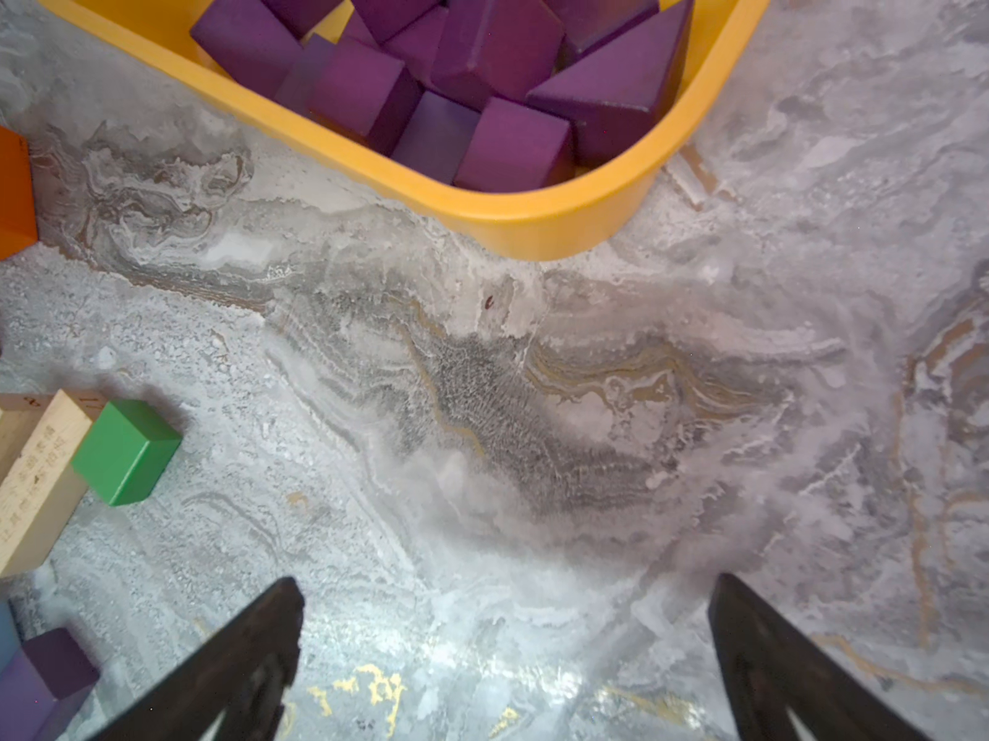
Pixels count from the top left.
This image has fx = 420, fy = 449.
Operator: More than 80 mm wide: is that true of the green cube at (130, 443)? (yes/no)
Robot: no
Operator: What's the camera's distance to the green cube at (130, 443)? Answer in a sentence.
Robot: From the lens, the green cube at (130, 443) is about 169 mm away.
